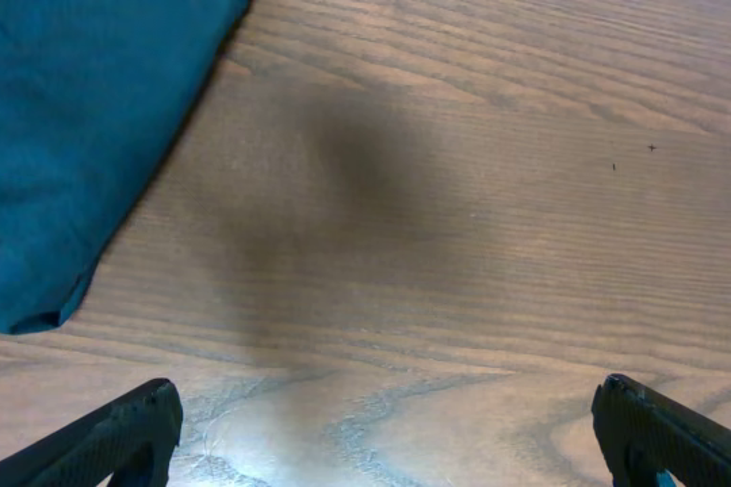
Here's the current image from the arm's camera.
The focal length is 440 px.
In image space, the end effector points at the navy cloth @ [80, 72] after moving up.
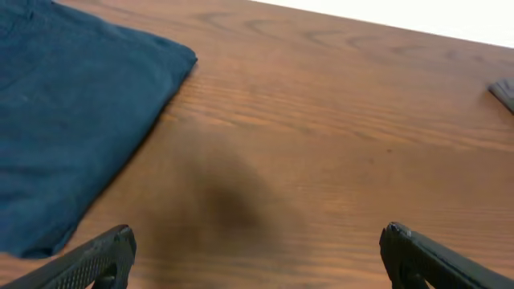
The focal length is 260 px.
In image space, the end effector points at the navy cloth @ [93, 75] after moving up.
